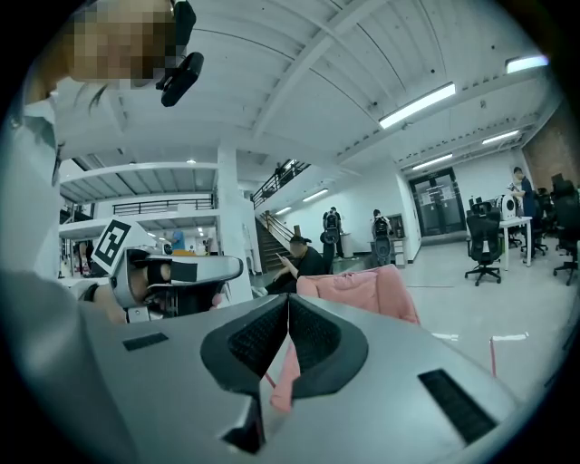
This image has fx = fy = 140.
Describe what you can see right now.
I see a gripper in front of me with a pink padded item just beyond it, a person close by on the left with another gripper device, a seated person in dark clothes, and a large white room with stairs, desks and black office chairs.
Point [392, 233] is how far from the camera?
286.0 cm
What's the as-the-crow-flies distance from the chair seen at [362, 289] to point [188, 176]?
167.9 cm
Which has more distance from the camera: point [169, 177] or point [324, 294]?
point [169, 177]
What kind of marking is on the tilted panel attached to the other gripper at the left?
It has a blocky black-and-white pattern that looks like a fiducial marker.
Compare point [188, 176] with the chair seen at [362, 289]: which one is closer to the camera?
the chair seen at [362, 289]
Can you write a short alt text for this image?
Fisheye view past a gripper's dark jaws into a bright white open-plan space with people, a staircase and office chairs.
